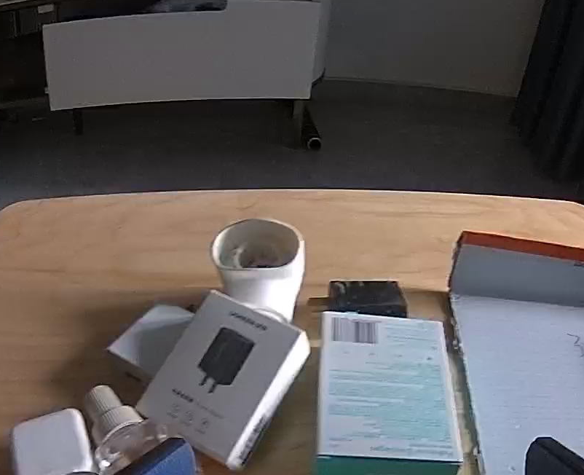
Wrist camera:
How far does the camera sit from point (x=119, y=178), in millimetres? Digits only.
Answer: 1261
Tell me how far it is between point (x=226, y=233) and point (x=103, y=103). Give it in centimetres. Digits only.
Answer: 97.6
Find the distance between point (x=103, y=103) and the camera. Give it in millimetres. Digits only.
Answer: 1161
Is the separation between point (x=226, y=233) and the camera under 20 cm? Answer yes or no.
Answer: no
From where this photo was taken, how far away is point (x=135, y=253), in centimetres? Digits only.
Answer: 39.9
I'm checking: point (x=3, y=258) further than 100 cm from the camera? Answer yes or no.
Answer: no
